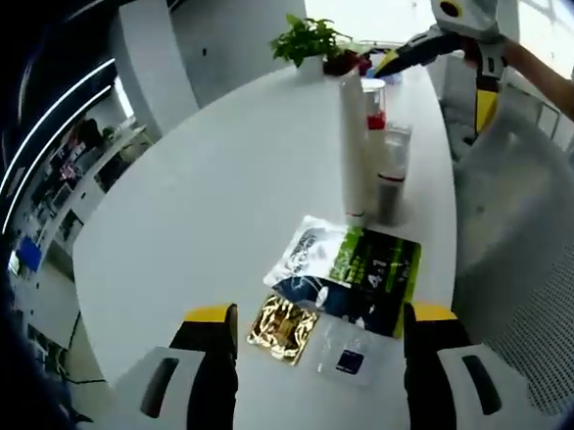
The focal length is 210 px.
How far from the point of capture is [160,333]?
0.221 meters

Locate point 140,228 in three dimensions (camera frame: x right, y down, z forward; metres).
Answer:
(-0.344, 0.030, 0.395)

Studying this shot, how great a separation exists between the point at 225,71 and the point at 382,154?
303.0cm

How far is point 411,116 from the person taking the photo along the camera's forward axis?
42.9 cm

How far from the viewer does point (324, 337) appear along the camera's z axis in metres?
0.181

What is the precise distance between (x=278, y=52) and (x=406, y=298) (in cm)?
110.2

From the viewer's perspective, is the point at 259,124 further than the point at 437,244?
Yes

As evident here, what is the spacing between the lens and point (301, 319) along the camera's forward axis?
20.0cm

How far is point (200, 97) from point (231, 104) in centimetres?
252.7

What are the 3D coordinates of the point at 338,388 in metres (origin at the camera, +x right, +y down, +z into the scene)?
(0.042, 0.165, 0.142)

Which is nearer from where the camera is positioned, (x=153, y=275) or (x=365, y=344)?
(x=365, y=344)

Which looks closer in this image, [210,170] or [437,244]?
[437,244]

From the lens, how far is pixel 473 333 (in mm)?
123

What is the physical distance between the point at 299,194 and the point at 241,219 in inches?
3.90

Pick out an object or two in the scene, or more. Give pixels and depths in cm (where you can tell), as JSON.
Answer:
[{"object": "green sachet", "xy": [356, 270], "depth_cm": 21.7}, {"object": "clear packet", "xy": [348, 345]}, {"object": "mesh chair", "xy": [539, 299]}, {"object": "tall white tube", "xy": [352, 142], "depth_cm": 15.9}, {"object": "table", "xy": [206, 181], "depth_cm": 43.0}, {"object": "gold sachet", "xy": [284, 326], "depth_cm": 20.0}]

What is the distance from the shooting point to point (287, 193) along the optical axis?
0.335 metres

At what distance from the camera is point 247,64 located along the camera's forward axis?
7.104 ft

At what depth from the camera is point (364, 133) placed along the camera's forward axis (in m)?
0.162
